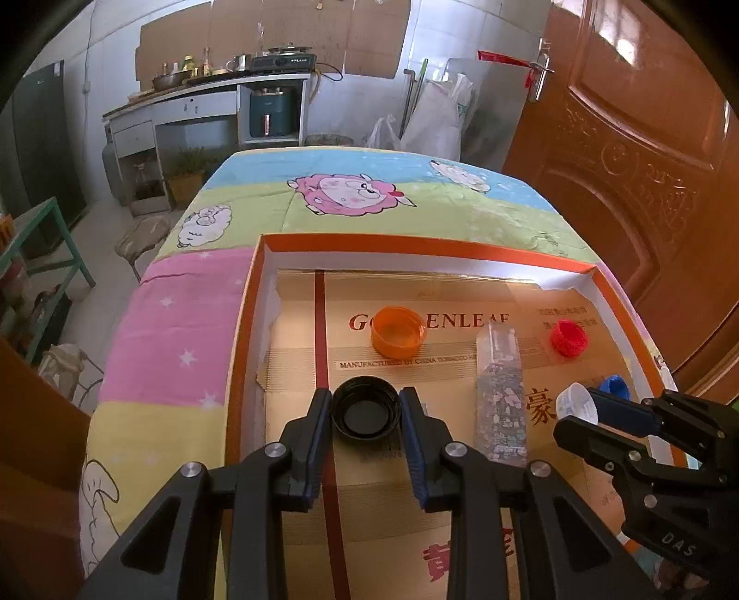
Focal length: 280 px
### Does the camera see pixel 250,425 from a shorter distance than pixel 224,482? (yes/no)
no

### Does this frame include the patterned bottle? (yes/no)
yes

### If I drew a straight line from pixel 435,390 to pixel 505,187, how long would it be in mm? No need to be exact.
about 409 mm

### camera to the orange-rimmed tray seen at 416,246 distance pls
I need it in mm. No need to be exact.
about 182 mm

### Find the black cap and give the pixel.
366,411

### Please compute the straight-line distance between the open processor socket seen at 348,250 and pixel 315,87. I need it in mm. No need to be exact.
open processor socket not visible

